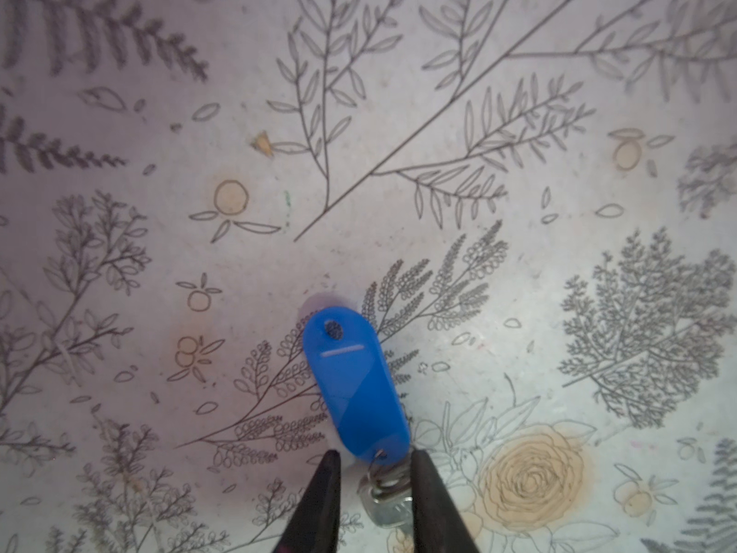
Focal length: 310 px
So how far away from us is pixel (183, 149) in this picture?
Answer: 7.9 cm
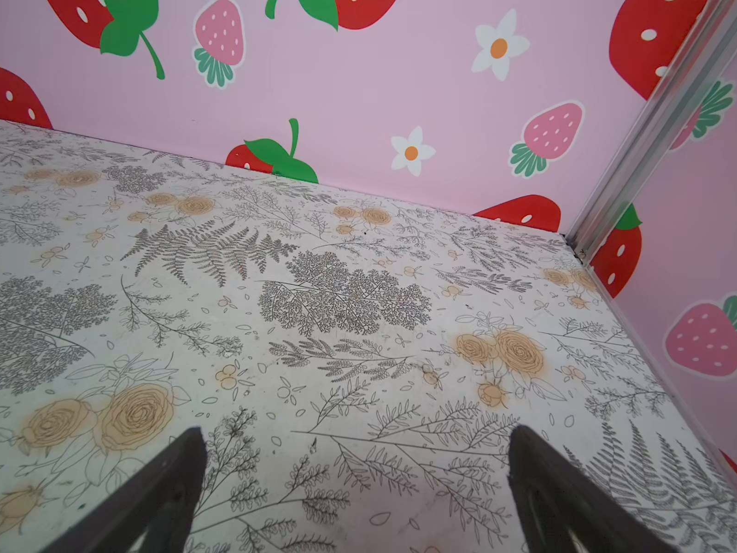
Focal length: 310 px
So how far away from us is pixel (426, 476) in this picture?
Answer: 18.6 cm
